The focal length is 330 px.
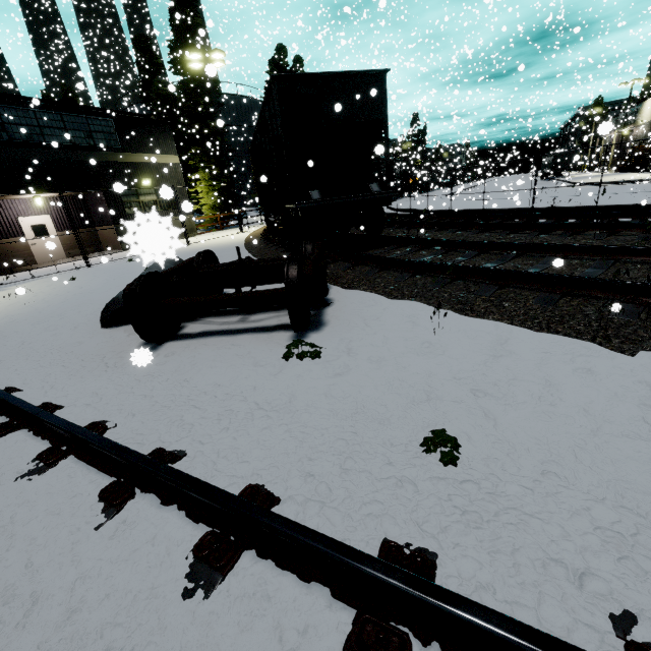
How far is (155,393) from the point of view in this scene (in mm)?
3219

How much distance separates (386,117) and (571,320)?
24.8 ft

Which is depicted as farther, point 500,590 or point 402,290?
point 402,290

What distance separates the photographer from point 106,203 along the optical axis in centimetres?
1916

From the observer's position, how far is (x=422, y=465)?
2.04 m

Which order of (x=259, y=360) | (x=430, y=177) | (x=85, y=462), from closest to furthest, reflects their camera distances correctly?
(x=85, y=462) → (x=259, y=360) → (x=430, y=177)

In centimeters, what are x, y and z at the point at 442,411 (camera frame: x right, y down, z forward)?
(92, 67, 255)

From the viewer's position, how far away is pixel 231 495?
1662 mm

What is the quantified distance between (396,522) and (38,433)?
9.50 feet

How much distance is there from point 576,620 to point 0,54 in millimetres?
127307

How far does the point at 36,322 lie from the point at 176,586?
7.33 meters

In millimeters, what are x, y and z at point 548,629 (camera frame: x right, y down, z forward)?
(813, 1105, 1185)

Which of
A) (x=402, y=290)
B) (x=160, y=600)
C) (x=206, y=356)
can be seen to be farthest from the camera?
(x=402, y=290)

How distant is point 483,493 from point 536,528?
0.94 ft

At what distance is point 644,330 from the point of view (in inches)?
128

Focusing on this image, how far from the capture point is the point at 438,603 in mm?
1137

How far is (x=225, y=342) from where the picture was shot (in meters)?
4.40

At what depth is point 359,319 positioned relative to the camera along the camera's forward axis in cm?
459

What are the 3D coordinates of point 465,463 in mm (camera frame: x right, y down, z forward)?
(891, 878, 2074)

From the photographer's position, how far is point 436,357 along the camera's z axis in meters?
3.34

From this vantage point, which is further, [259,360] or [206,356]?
[206,356]

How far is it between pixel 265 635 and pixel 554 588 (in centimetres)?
116

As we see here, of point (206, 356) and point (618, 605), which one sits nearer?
point (618, 605)
